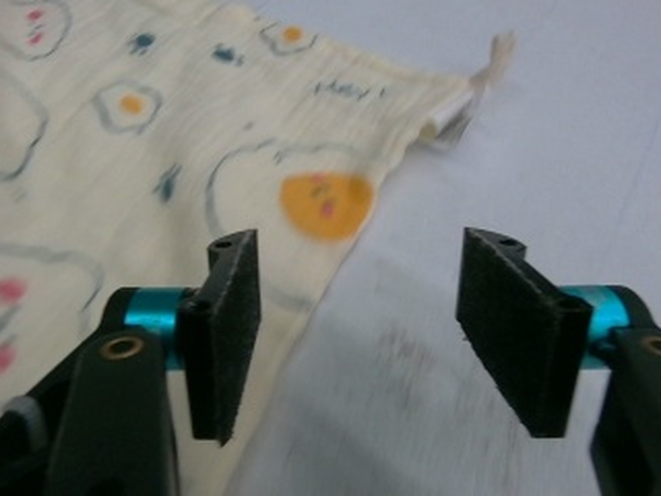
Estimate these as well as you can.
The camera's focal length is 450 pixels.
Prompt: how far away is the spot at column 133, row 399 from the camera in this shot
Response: Around 0.056 m

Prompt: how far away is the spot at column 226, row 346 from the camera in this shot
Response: Around 0.076 m

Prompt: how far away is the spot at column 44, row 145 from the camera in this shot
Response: Around 0.183 m

